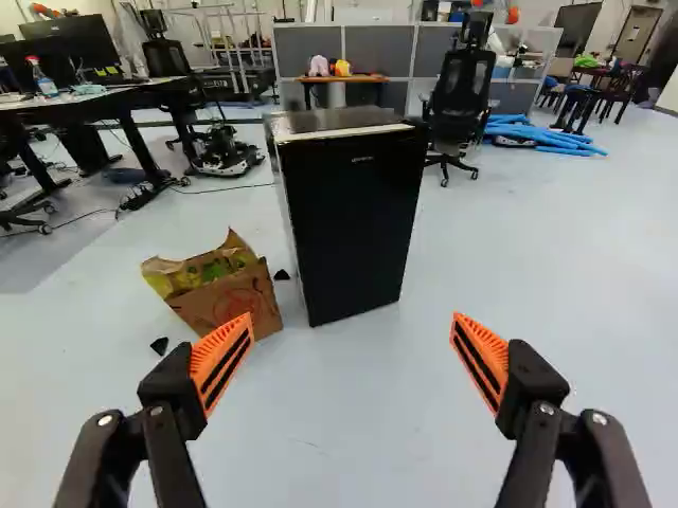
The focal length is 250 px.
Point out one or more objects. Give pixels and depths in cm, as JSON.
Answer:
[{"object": "floor", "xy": [366, 424], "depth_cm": 84.7}, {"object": "open cardboard box", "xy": [231, 300], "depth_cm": 98.3}, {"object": "office chair", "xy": [459, 94], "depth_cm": 195.5}, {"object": "small wooden table", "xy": [341, 78], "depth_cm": 260.8}]

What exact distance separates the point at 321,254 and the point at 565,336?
3.717 feet

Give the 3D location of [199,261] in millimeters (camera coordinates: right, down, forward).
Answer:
(-662, -15, 1113)

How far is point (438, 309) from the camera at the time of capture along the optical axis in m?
1.215

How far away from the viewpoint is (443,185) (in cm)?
227.0

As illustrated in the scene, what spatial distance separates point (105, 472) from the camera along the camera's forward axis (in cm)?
8.5

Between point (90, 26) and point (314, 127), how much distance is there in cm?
219.4

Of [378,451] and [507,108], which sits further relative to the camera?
[507,108]

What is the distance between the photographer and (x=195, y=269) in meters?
1.119

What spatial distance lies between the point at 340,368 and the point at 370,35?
3319 mm

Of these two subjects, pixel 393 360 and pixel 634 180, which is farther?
pixel 634 180

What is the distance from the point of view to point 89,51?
5.393 ft

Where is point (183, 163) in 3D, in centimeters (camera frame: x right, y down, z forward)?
(-176.4, -108.7, 266.5)

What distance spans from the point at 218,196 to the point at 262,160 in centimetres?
86.0

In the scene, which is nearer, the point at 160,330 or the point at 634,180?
the point at 160,330

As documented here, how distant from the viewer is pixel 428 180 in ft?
7.759

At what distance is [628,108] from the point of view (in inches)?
193.18

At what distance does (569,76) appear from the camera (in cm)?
421.9
